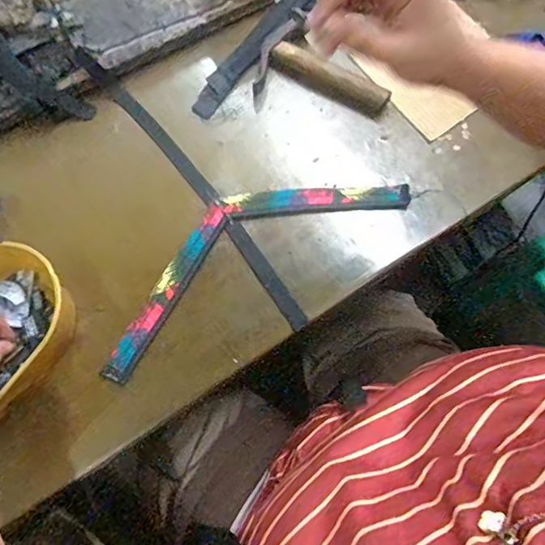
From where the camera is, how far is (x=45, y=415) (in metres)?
0.448

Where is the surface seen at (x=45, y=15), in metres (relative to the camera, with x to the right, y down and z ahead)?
(-0.245, -0.276, 0.524)

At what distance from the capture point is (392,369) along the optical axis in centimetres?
65.5

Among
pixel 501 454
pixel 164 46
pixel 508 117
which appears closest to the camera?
pixel 501 454

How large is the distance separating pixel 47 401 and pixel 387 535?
1.117 ft

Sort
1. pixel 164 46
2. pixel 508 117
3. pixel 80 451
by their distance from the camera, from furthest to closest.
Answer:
pixel 164 46
pixel 80 451
pixel 508 117

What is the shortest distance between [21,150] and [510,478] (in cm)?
56.1

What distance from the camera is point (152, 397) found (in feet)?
1.542

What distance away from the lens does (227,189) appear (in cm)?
54.2

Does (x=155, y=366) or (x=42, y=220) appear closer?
(x=155, y=366)

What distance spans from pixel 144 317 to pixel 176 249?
0.082 meters

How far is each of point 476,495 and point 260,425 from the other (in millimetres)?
429

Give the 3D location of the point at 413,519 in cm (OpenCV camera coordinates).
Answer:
(7.0, 12.3, 24.3)

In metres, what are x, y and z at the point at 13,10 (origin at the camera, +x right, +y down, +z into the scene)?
(-0.278, -0.282, 0.523)

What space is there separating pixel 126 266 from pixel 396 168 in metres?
0.319

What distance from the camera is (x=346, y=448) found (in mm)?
308

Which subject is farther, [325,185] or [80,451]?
[325,185]

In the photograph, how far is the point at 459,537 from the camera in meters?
0.225

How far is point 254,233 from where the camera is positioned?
0.524m

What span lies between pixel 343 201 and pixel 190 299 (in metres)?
0.200

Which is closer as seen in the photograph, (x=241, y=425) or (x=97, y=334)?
(x=97, y=334)

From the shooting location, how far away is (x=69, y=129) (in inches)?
22.26

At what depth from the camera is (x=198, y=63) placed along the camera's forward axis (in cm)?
62.2
